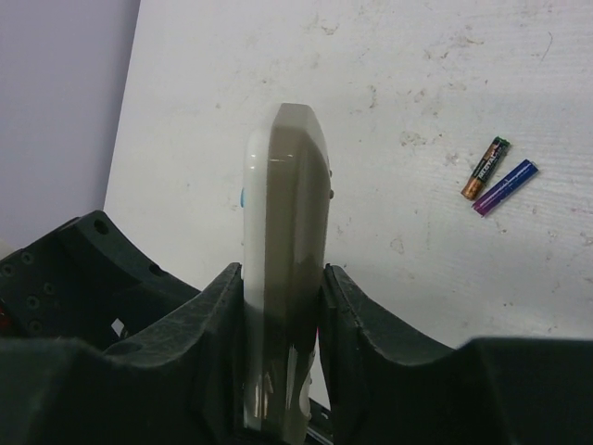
1. Would you say point (451,171) sits under 15 centimeters away from the camera?
No
2. 57 centimeters — is point (489,143) closer than that to the camera?
Yes
3. Along the camera's viewing axis, how much farther is point (472,295) than point (157,324)? Use centimeters. Reply in plain English.
Relative to point (157,324), point (472,295) is further back by 18.2 centimeters.
4. Could you work out the distance between point (451,171) and point (157,324)? Use centimeters. Reply in plain English.
Point (157,324) lies at a distance from point (451,171) of about 24.7 centimeters.
